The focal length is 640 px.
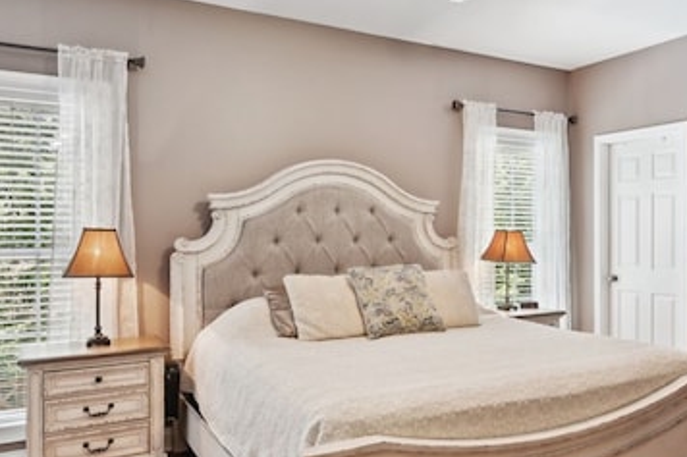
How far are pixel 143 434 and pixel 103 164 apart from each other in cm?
141

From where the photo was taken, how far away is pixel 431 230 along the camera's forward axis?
4.31 m

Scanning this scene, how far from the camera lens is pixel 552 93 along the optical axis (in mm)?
5070

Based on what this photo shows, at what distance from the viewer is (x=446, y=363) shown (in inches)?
102

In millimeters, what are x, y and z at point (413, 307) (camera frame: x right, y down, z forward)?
(386, 427, 3426)

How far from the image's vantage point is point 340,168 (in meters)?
4.07

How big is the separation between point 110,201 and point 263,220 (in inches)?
32.0

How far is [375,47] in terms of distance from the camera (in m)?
4.38

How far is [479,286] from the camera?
4.53m

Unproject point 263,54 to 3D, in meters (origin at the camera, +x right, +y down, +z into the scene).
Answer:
(-0.48, -1.07, 4.06)

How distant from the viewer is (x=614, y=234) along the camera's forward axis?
191 inches

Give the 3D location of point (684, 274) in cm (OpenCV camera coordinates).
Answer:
(236, 32, 421)

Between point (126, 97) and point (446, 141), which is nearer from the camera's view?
point (126, 97)

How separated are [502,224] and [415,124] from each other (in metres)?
1.03

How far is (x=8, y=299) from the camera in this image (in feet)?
11.3

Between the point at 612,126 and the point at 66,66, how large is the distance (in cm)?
368

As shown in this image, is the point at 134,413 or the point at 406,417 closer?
the point at 406,417

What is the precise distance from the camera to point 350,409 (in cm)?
203

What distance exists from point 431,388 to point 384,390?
16 cm

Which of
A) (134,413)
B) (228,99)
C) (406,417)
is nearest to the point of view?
(406,417)

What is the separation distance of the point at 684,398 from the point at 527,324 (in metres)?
1.10

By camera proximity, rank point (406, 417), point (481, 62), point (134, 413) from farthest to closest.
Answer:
1. point (481, 62)
2. point (134, 413)
3. point (406, 417)

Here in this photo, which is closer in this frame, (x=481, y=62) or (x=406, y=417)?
(x=406, y=417)
